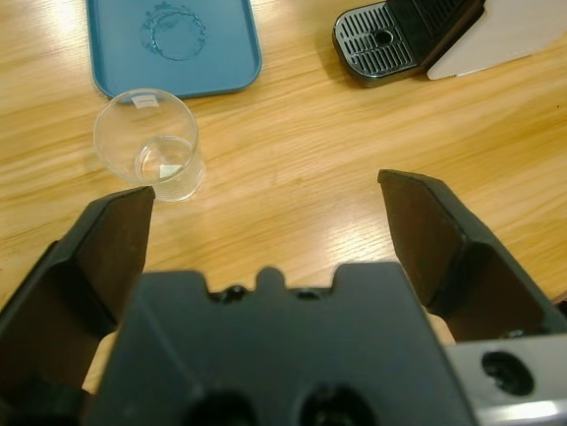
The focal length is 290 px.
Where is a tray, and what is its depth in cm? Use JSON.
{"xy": [172, 22], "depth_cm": 31.5}
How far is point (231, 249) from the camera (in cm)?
28.1
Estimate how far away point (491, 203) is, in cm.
31.7
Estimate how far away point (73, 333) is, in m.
0.08
